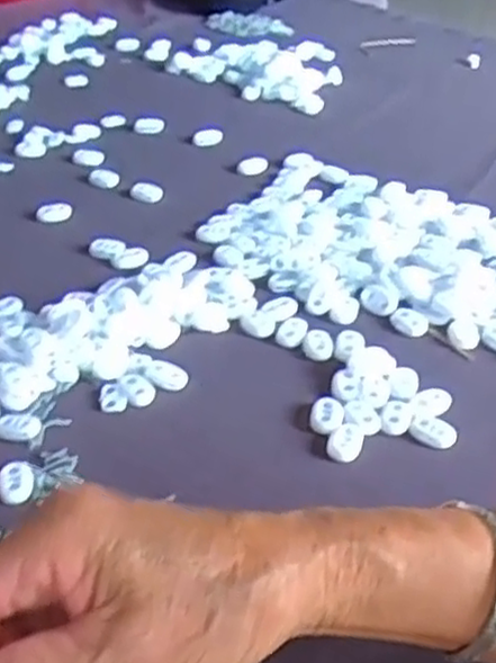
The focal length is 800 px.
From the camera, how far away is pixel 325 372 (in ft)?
1.421

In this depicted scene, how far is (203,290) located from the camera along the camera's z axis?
0.481m

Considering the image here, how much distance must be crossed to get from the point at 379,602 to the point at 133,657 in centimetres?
8.2

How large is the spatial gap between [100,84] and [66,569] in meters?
0.620

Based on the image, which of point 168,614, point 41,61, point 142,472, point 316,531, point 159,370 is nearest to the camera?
point 168,614

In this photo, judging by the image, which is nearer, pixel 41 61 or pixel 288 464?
pixel 288 464

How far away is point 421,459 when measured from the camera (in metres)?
0.389

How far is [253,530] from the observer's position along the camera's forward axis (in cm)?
24.3

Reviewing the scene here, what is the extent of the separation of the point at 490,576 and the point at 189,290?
268 mm

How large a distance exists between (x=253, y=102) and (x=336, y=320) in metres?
0.335

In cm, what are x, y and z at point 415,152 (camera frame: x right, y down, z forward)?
(15.6, -16.5, 79.1)

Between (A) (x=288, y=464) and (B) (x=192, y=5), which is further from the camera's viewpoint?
(B) (x=192, y=5)

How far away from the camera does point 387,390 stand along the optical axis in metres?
0.422

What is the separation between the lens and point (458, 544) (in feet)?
0.853

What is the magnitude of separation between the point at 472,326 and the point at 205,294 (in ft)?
0.506

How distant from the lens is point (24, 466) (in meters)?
0.362

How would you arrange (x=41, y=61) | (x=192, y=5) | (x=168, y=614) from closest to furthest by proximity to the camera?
1. (x=168, y=614)
2. (x=41, y=61)
3. (x=192, y=5)

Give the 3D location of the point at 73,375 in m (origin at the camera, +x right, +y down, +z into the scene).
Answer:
(-0.092, 0.023, 0.420)

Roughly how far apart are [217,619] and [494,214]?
1.392ft

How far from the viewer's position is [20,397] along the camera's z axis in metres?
0.402

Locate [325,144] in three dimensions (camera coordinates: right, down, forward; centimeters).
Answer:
(6.5, -15.6, 71.1)

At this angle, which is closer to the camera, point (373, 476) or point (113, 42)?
point (373, 476)

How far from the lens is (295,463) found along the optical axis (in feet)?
1.266
